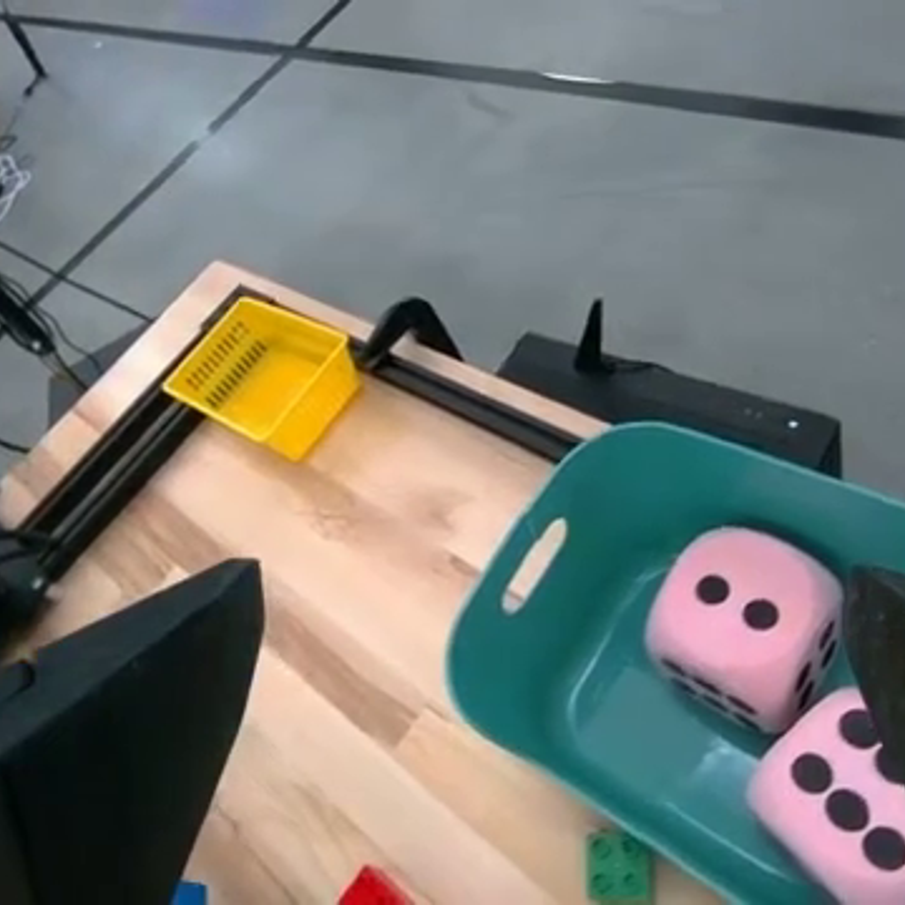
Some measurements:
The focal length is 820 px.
Say the move that gets the fingers lined up with the pink die seen at (750, 599). In inches, please. Digits only. Use signs: + is right and down.
Answer:
(4.9, 6.1)
What's the left-right separation from the fingertips to the green block seen at (617, 855) (inches)? Digits only. Use signs: + is right.
Answer:
2.4
In the picture from the camera on the wrist, what's the up/down difference between the green block seen at (617, 855) and the gripper's direction line (inches)? Digits only. Positive means down.
Answer:
11.6
What distance is the green block seen at (617, 855) from the camera at (inches)? Digits only.
Answer:
16.9
